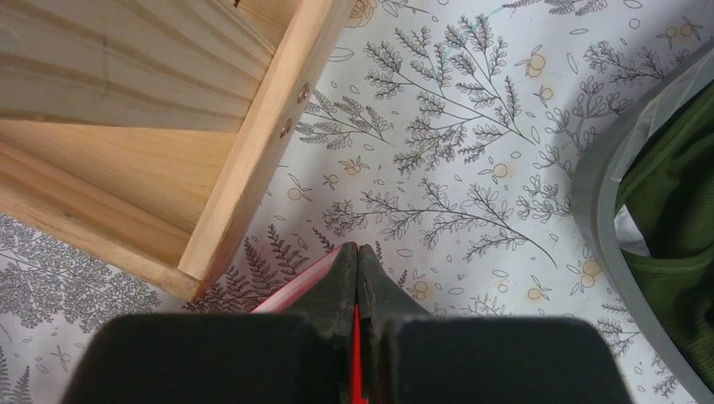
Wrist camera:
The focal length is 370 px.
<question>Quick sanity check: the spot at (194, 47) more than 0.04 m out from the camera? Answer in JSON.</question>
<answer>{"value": true}</answer>
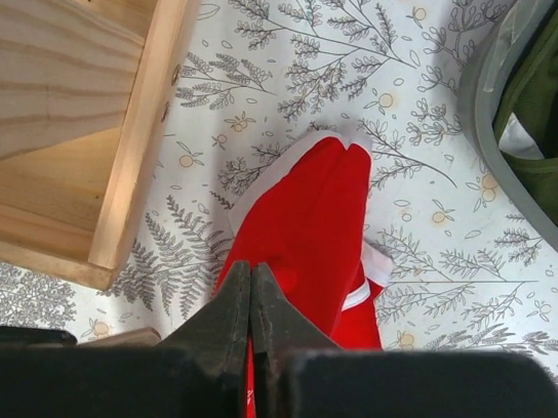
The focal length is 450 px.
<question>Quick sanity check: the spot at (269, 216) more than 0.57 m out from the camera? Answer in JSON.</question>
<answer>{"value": false}</answer>
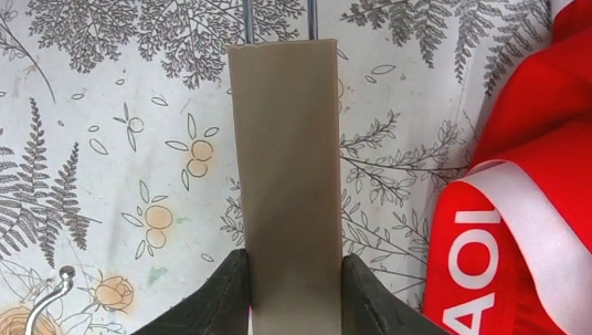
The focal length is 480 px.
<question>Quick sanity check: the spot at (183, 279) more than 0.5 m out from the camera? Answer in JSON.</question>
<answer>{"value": false}</answer>
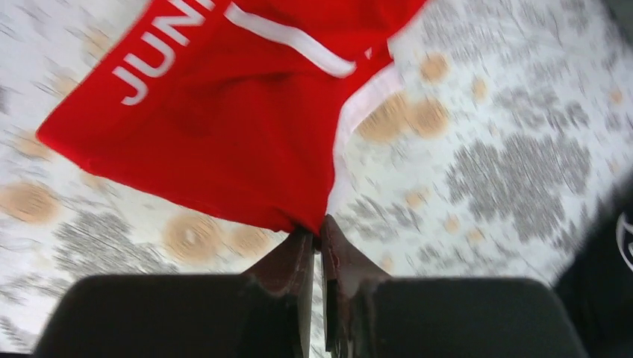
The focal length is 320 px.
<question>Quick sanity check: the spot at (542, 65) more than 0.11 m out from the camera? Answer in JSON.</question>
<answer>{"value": true}</answer>
